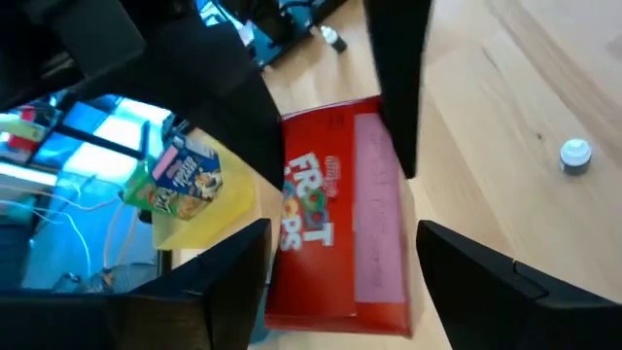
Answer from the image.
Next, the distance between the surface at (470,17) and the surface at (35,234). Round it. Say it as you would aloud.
five hundred eighty-five centimetres
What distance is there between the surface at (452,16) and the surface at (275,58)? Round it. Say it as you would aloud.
twenty-nine centimetres
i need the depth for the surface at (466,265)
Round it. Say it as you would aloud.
eight centimetres
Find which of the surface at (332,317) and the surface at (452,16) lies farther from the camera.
the surface at (452,16)
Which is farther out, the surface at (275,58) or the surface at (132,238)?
the surface at (132,238)
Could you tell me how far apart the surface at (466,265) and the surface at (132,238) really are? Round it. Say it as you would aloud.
two hundred ninety-nine centimetres
